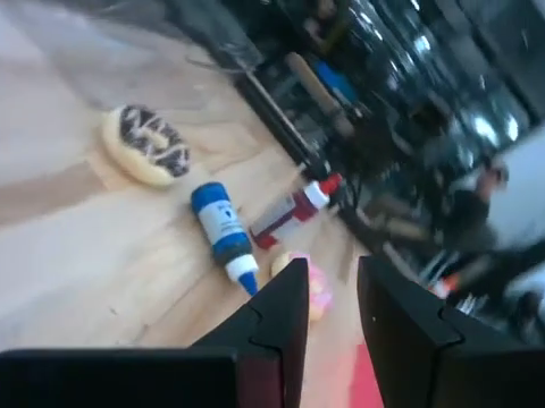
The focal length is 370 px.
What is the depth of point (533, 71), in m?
2.826
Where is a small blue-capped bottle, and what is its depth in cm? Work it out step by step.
Pixel: (214, 210)
Edge pixels: (212, 246), (245, 232)
Apparent size = sqrt((245 - 212)**2 + (246 - 232)**2) = 36 px
True size ~ 3.2 cm
Depth = focal length * true size / apparent size = 370 * 3.2 / 36 = 32.9 cm
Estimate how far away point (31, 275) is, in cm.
20.5
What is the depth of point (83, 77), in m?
0.350
